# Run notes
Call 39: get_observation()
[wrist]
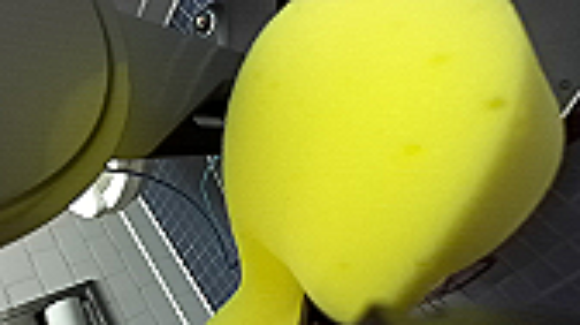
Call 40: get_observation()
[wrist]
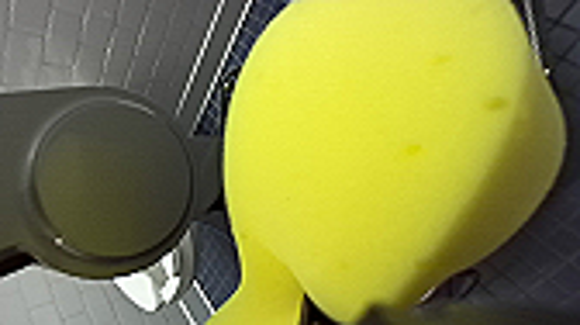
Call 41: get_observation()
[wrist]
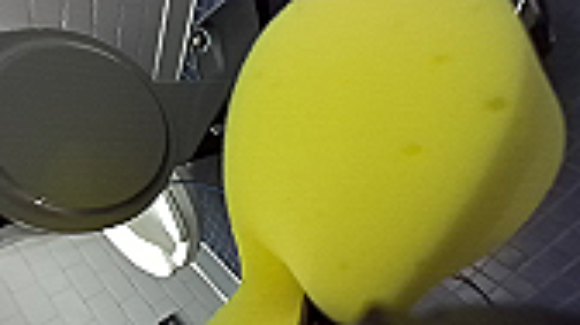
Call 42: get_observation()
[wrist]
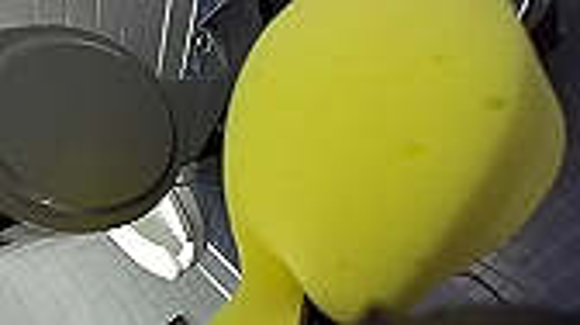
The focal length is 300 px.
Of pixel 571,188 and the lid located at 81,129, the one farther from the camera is pixel 571,188.
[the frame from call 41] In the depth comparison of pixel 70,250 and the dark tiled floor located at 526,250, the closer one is the dark tiled floor located at 526,250.
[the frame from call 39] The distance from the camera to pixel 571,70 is 315 millimetres.
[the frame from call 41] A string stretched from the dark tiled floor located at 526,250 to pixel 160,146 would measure 843 millimetres.
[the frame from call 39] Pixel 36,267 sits 1008 millimetres from the camera.
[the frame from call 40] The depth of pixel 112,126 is 206 millimetres.
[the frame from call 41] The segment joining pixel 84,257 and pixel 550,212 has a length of 1527 millimetres.
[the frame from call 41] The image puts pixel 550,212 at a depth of 659 millimetres.
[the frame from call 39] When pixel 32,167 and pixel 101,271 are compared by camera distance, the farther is pixel 101,271.
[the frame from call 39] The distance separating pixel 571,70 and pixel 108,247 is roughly 1326 millimetres.
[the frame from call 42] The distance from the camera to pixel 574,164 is 616 millimetres.
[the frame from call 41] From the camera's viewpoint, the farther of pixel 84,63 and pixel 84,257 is pixel 84,257.
